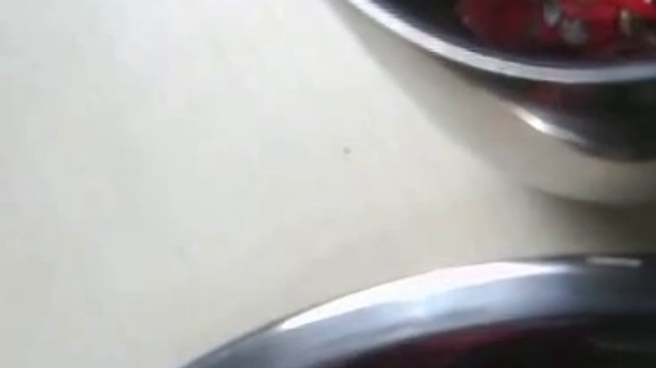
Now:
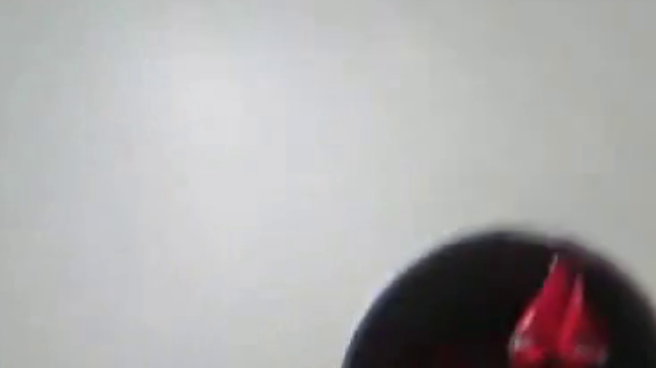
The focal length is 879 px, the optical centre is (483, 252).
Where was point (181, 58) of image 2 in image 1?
out of view
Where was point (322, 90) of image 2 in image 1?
out of view
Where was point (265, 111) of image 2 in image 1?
out of view
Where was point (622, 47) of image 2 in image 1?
out of view
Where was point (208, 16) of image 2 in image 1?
out of view
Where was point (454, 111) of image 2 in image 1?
out of view
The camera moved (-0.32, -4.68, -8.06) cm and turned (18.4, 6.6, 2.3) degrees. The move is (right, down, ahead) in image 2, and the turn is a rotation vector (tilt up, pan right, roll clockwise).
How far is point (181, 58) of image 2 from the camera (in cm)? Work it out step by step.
Same point in image 1: out of view, so can't triangulate
Depth ≈ 28.5 cm
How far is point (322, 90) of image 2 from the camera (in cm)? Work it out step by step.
Same point in image 1: out of view, so can't triangulate
Depth ≈ 27.5 cm
